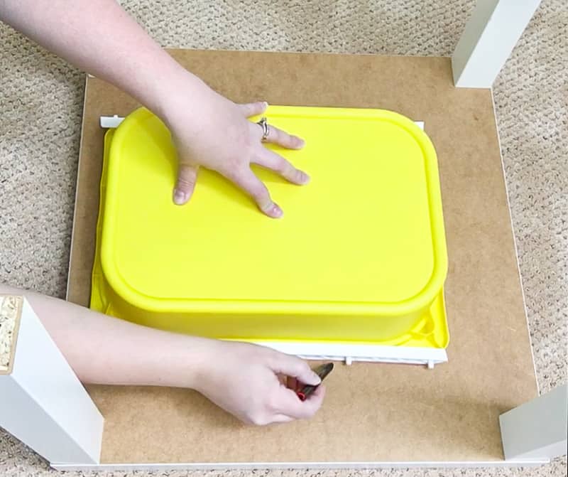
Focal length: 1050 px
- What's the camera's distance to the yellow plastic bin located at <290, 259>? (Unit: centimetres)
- 120.4 centimetres
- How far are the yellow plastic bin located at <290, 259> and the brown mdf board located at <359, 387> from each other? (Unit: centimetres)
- 17.9 centimetres
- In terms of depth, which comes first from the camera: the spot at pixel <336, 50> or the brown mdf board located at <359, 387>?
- The brown mdf board located at <359, 387>
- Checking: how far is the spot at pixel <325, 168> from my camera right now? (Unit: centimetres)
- 125.2 centimetres
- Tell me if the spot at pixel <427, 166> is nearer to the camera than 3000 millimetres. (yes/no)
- Yes
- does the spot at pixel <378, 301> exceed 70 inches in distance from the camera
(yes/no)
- No
